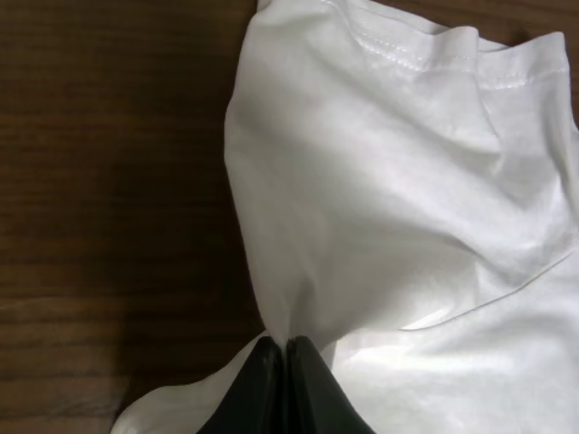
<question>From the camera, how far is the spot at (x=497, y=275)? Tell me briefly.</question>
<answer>Close to 17.8 centimeters.</answer>
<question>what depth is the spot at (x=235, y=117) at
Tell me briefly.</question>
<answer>The spot at (x=235, y=117) sits about 16.3 centimeters away.</answer>
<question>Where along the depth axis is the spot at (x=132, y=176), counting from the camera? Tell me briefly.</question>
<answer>The depth is 15.4 centimeters.</answer>
